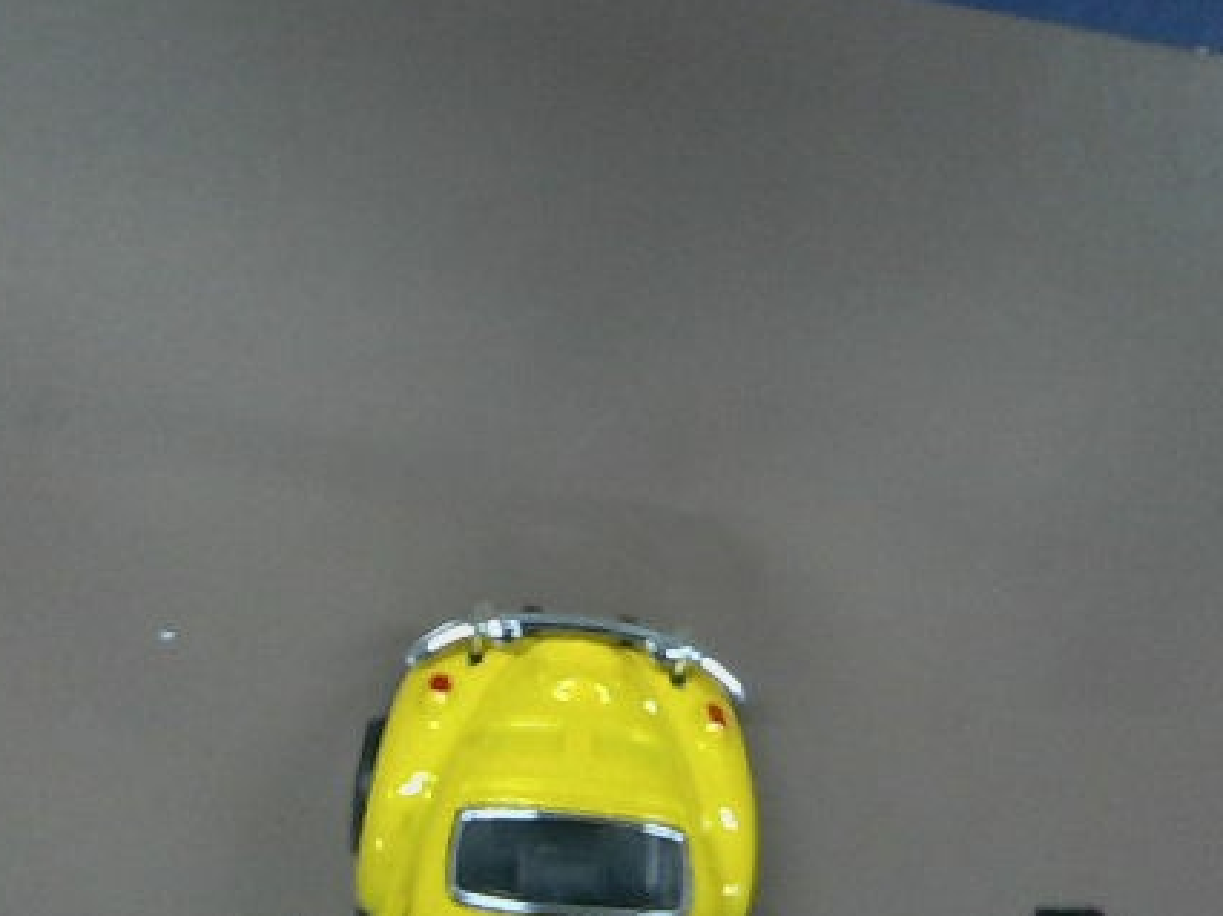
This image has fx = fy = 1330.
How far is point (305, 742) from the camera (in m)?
0.171
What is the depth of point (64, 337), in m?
0.166
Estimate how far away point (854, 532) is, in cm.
17.3
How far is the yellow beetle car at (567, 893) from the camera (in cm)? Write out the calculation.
Physical span: about 4.6 cm
Edge pixels: (356, 884), (746, 901)
Apparent span = sqrt((746 - 356)^2 + (901 - 884)^2) = 390 px
Distance from the camera = focal length * physical span / apparent span = 1330 * 4.6 / 390 = 15.7 cm
